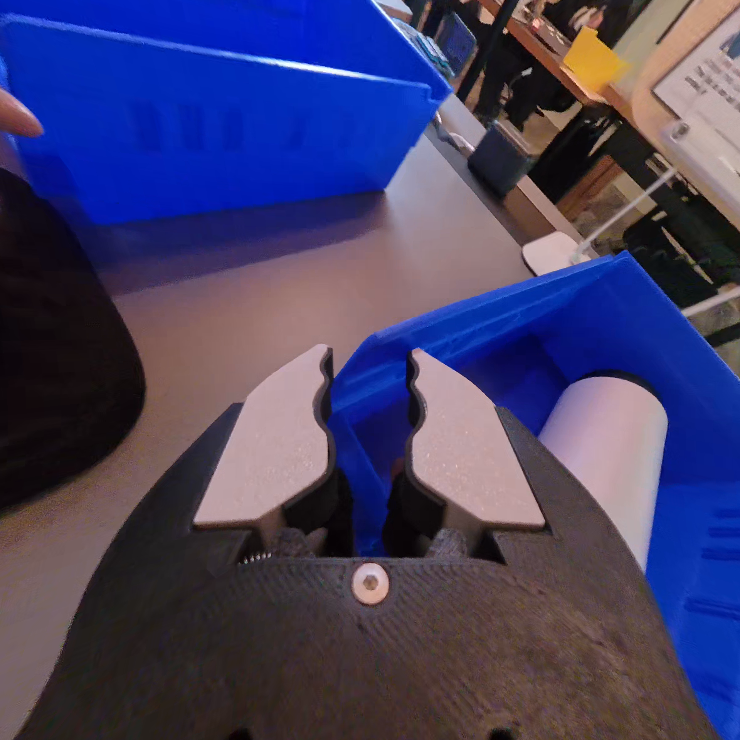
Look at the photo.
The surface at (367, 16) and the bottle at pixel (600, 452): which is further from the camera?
The surface at (367, 16)

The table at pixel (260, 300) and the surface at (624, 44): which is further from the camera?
The surface at (624, 44)

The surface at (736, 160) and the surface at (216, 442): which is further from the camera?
The surface at (736, 160)

